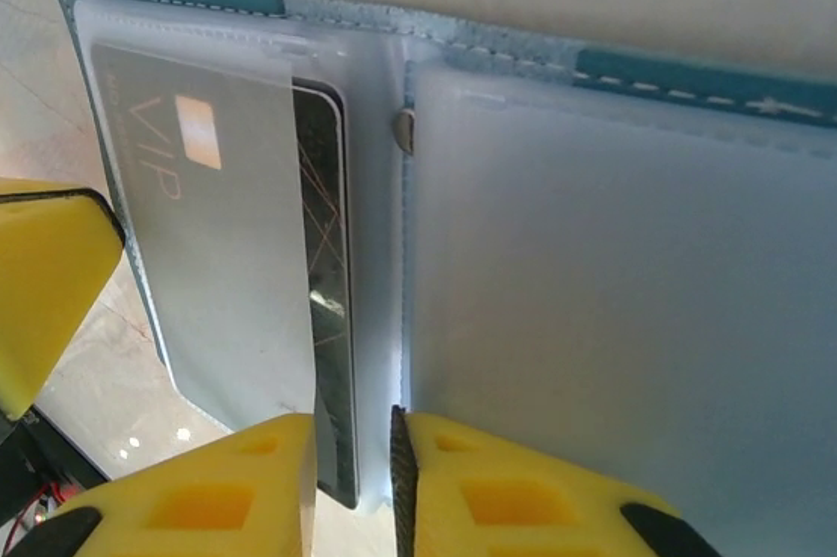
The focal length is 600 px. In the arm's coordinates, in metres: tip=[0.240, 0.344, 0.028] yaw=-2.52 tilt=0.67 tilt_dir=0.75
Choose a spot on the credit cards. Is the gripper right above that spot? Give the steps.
Credit cards: pixel (225, 263)
Where the gripper would land: (382, 414)
Error right in the image ~ -0.032 m
Error up in the image ~ 0.018 m
Image right, in the arm's axes = (cos(yaw), sin(yaw)) = (cos(-2.52), sin(-2.52)) = (-0.813, -0.582)
Image up, in the arm's axes = (-sin(yaw), cos(yaw)) = (0.582, -0.813)
Move = error right * image right + error up * image up = -0.032 * (-0.813, -0.582) + 0.018 * (0.582, -0.813) = (0.036, 0.004) m
Goal = tip + move = (0.240, 0.344) + (0.036, 0.004) = (0.276, 0.348) m
Length of the move = sqrt(0.036**2 + 0.004**2) = 0.036 m
Lined up (within 0.02 m)? 0.036 >= 0.02, so no
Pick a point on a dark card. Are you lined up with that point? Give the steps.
Dark card: pixel (331, 308)
Where the gripper would land: (382, 414)
Error right in the image ~ -0.008 m
Error up in the image ~ 0.019 m
Image right, in the arm's axes = (cos(yaw), sin(yaw)) = (cos(-2.52), sin(-2.52)) = (-0.813, -0.582)
Image up, in the arm's axes = (-sin(yaw), cos(yaw)) = (0.582, -0.813)
Move = error right * image right + error up * image up = -0.008 * (-0.813, -0.582) + 0.019 * (0.582, -0.813) = (0.018, -0.011) m
Goal = tip + move = (0.240, 0.344) + (0.018, -0.011) = (0.258, 0.333) m
Length of the move = sqrt(0.018**2 + (-0.011)**2) = 0.021 m
Lined up (within 0.02 m)? 0.021 >= 0.02, so no
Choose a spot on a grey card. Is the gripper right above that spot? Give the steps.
Grey card: pixel (203, 308)
Where the gripper would land: (382, 414)
Error right in the image ~ -0.042 m
Error up in the image ~ 0.003 m
Image right, in the arm's axes = (cos(yaw), sin(yaw)) = (cos(-2.52), sin(-2.52)) = (-0.813, -0.582)
Image up, in the arm's axes = (-sin(yaw), cos(yaw)) = (0.582, -0.813)
Move = error right * image right + error up * image up = -0.042 * (-0.813, -0.582) + 0.003 * (0.582, -0.813) = (0.036, 0.022) m
Goal = tip + move = (0.240, 0.344) + (0.036, 0.022) = (0.276, 0.366) m
Length of the move = sqrt(0.036**2 + 0.022**2) = 0.042 m
Lined up (within 0.02 m)? 0.042 >= 0.02, so no
